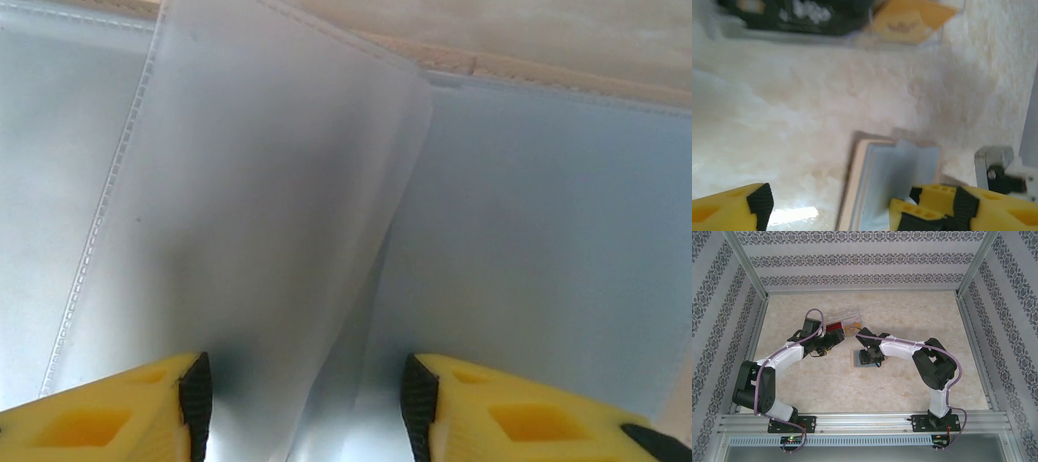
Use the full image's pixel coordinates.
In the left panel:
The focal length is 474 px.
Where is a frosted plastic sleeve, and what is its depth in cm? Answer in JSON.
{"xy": [261, 204], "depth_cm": 8.5}
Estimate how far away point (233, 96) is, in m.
0.082
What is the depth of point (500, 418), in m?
0.070
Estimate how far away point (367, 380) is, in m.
0.092
